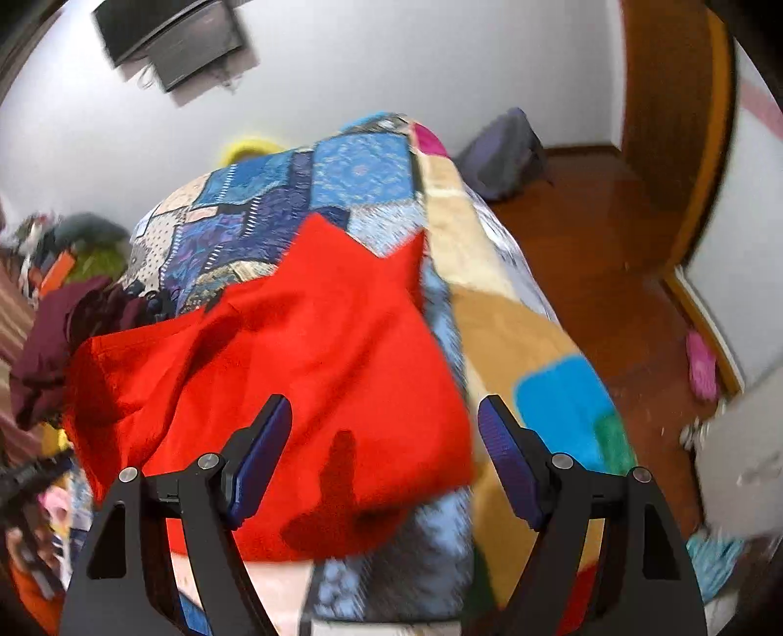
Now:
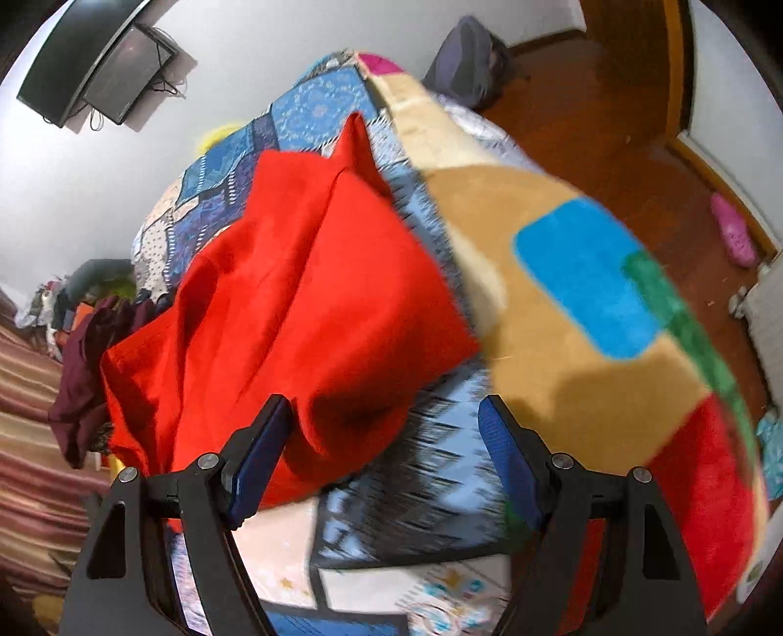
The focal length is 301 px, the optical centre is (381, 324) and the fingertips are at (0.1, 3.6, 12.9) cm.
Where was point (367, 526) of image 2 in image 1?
[357, 592]
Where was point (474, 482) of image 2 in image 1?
[448, 571]
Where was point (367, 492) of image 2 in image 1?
[361, 567]
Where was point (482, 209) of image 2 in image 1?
[496, 348]
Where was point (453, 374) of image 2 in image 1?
[448, 490]
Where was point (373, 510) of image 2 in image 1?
[365, 581]
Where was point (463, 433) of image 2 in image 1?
[446, 535]
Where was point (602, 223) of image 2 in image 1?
[588, 382]
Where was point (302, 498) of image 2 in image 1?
[301, 560]
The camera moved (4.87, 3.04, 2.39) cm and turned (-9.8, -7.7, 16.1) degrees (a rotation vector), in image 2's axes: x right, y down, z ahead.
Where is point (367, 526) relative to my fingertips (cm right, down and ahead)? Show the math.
In image 1: (357, 592)
Lens distortion: too large to triangulate
Estimated depth ≈ 11.3 cm
Right of the camera ≈ -0.7 cm
Down from the camera ≈ 9.0 cm
From the fingertips = (right, down, depth) − fingertips = (-0.7, 9.0, 11.3) − (0.1, 3.6, 12.9) = (-0.8, 5.4, -1.6) cm
Would closing now pinch that exact spot? no
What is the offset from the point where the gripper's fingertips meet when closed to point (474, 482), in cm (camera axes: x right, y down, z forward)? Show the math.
In image 1: (448, 571)
Lens distortion: too large to triangulate
Estimated depth ≈ 11.1 cm
Right of the camera ≈ 3.9 cm
Down from the camera ≈ 6.7 cm
From the fingertips = (right, down, depth) − fingertips = (3.9, 6.7, 11.1) − (0.1, 3.6, 12.9) = (3.8, 3.1, -1.8) cm
Would closing now pinch that exact spot? no
